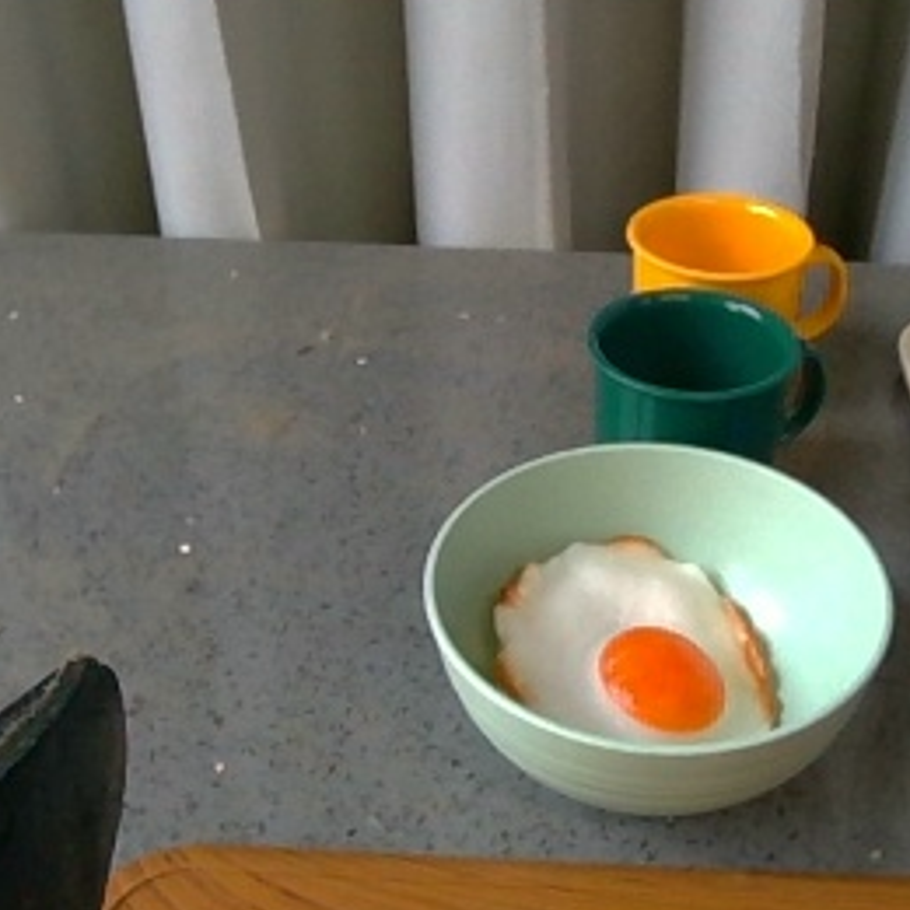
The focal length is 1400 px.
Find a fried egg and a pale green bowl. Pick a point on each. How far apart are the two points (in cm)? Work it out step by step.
Fried egg: at (624, 642), depth: about 41.3 cm
Pale green bowl: at (796, 561), depth: about 43.2 cm
Gap in the image plane: about 5.8 cm
Depth gap = 43.2 - 41.3 = 1.9 cm
Distance = sqrt(gap in the image plane^2 + depth gap^2) = sqrt(5.8^2 + 1.9^2) = 6.1 cm
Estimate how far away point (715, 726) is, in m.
0.398
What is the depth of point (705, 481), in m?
0.448
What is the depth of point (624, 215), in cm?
71.6
